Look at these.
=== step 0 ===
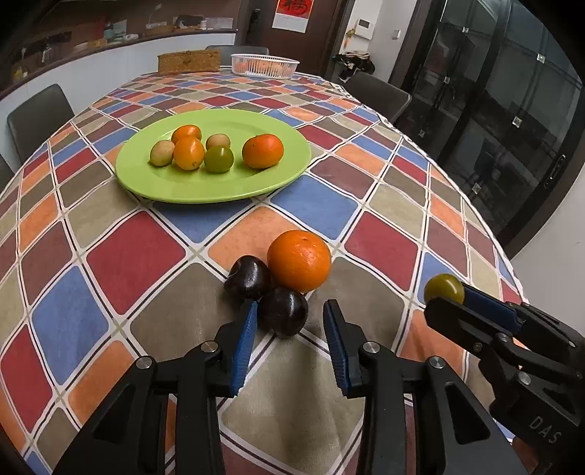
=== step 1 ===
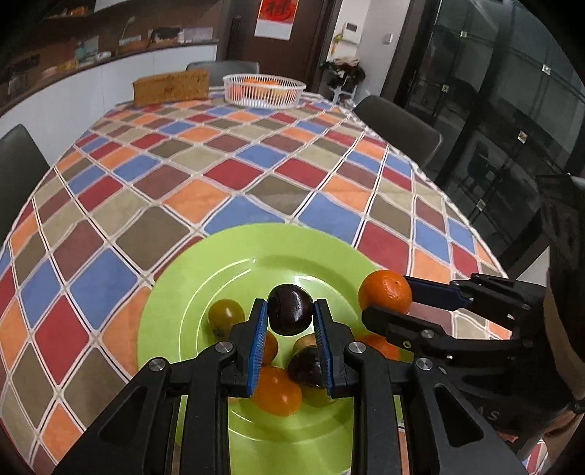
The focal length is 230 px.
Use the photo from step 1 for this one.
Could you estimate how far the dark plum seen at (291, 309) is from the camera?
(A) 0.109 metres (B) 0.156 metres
(A) 0.109 metres
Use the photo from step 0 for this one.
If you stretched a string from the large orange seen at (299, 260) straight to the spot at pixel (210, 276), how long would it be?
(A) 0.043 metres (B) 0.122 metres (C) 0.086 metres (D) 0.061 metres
(D) 0.061 metres
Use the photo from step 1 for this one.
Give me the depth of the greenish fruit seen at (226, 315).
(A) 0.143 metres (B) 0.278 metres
(A) 0.143 metres
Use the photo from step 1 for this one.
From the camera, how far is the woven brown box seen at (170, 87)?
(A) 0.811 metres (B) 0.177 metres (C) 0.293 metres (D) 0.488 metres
(D) 0.488 metres
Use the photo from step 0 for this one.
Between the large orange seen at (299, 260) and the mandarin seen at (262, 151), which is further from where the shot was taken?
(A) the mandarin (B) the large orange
(A) the mandarin
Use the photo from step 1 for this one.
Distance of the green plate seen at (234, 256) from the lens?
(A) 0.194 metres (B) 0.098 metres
(A) 0.194 metres
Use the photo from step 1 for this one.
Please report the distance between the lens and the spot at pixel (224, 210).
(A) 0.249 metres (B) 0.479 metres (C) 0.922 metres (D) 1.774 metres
(A) 0.249 metres
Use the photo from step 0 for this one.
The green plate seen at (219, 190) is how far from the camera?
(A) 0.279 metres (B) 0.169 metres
(B) 0.169 metres
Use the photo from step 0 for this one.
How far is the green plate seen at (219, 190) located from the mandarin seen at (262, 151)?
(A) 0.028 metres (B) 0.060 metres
(B) 0.060 metres
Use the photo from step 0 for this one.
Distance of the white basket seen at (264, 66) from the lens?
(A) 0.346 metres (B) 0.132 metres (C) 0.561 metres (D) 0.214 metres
(C) 0.561 metres
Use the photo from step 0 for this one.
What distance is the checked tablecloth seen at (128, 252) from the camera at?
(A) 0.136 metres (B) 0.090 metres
(A) 0.136 metres
